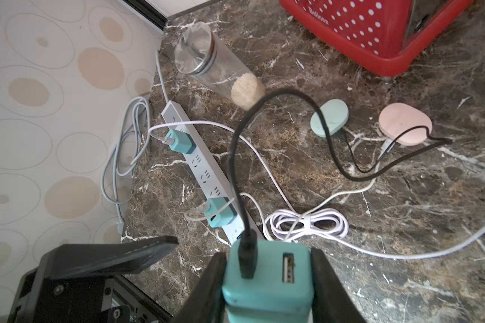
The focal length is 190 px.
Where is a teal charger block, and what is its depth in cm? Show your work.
Location: (183, 145)
Edges: (178, 152), (183, 132)
Size in the image = sqrt((183 - 178)^2 + (152 - 132)^2) = 21 px
True size ≈ 4.0 cm
Distance = focal length * true size / size in the image = 190 * 4.0 / 21 = 36.2 cm
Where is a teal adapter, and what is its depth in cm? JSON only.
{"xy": [223, 218], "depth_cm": 29.6}
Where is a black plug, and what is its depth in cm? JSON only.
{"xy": [247, 253], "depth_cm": 7.8}
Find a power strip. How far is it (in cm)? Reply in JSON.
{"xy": [211, 178], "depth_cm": 36.8}
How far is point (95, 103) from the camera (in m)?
0.521
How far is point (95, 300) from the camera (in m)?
0.154
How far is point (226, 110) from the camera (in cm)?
41.8
